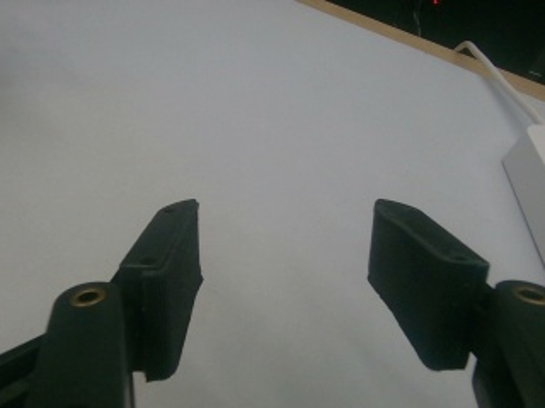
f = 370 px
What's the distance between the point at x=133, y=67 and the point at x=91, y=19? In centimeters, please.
13.3cm
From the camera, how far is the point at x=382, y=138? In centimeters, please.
30.4cm
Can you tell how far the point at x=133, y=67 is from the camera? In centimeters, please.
34.0cm
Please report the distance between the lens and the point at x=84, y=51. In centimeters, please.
35.2cm
